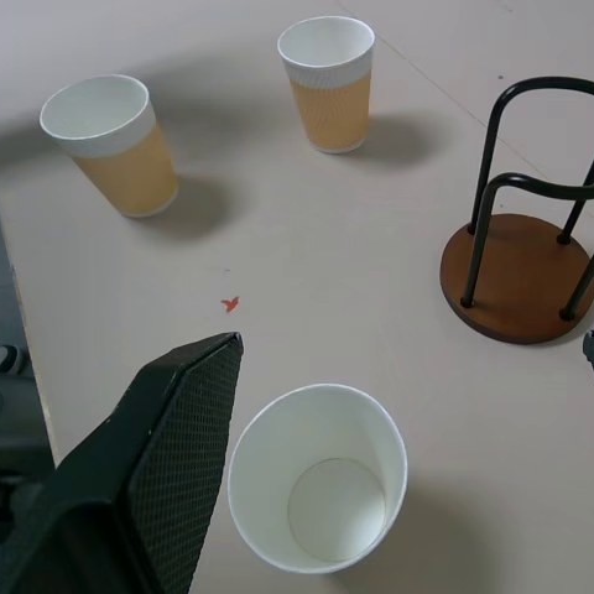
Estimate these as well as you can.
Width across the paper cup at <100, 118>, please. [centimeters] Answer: roughly 6 centimeters
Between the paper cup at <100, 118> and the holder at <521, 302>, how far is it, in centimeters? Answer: About 33 centimeters apart.
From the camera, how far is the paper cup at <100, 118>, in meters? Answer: I'd say 0.35 meters.
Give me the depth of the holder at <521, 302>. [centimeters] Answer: 32 centimeters.
